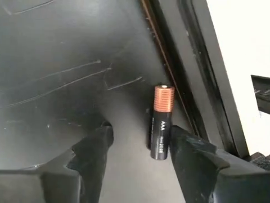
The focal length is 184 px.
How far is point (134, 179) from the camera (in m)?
0.107
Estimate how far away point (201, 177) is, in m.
0.070
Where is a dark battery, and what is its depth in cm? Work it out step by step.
Position in the image: (160, 122)
Opposite edges: (157, 159), (165, 85)
Span in pixels = sqrt((165 - 157)^2 + (159 - 85)^2) = 74 px
True span: about 4.2 cm
Depth = focal length * true span / span in pixels = 184 * 4.2 / 74 = 10.4 cm
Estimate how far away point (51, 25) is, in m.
0.082
